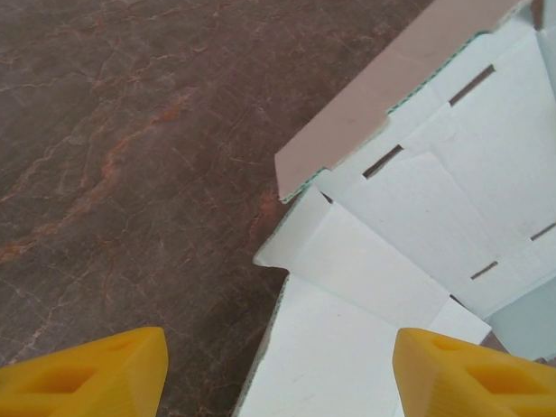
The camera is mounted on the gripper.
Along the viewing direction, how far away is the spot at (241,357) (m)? The spot at (241,357) sits about 0.229 m away.
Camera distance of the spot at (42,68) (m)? Somewhere near 0.243 m.
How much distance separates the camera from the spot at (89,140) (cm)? The camera is 23.9 cm from the spot at (89,140).
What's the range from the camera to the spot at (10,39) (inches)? 9.5 in from the camera.
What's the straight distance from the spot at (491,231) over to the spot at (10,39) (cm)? About 33.9 cm apart.
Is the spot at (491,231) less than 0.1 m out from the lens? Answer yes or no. no
